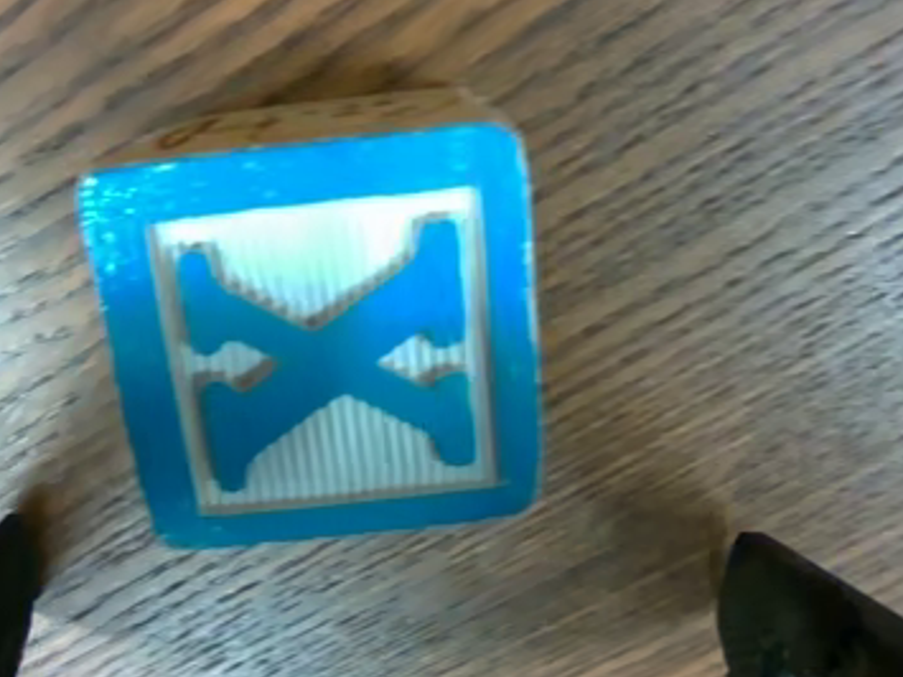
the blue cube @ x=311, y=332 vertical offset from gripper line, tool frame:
up: 4.4 cm
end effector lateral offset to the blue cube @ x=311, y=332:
left: 0.4 cm
